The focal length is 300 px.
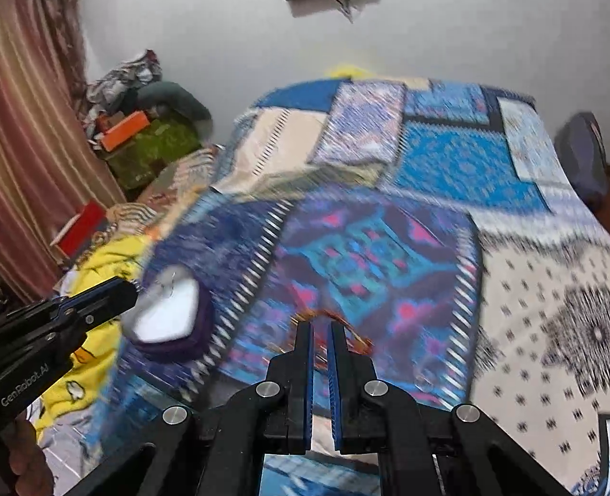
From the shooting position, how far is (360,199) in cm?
33.1

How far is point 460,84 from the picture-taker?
588 mm

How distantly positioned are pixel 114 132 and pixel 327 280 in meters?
1.589

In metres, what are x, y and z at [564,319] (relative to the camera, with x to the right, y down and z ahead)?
(0.196, 0.052, 0.154)

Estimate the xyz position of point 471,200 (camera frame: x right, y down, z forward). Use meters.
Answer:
(0.241, -0.070, 0.377)

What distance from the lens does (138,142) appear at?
4.416 ft

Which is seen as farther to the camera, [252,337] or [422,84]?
[422,84]

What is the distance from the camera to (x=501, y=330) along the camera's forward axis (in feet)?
0.619

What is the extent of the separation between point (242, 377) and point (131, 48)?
214.4 cm

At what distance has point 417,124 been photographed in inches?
21.70

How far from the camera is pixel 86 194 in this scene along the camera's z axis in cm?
146.7

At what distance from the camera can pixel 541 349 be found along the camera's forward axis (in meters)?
0.152

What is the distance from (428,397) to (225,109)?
179.0 centimetres

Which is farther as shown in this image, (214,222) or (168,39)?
(168,39)

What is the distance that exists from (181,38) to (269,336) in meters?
1.799

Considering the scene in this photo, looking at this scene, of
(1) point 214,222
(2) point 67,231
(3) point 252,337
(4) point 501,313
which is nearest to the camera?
(4) point 501,313

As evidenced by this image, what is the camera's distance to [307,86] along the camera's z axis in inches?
28.18

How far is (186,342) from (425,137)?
545mm

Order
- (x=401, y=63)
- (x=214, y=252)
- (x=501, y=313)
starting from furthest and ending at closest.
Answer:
(x=401, y=63), (x=214, y=252), (x=501, y=313)

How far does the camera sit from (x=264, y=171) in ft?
1.933

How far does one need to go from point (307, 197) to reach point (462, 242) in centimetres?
18.3

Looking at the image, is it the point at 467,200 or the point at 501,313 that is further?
the point at 467,200

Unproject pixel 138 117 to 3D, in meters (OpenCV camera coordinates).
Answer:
(-0.892, -0.705, 1.289)
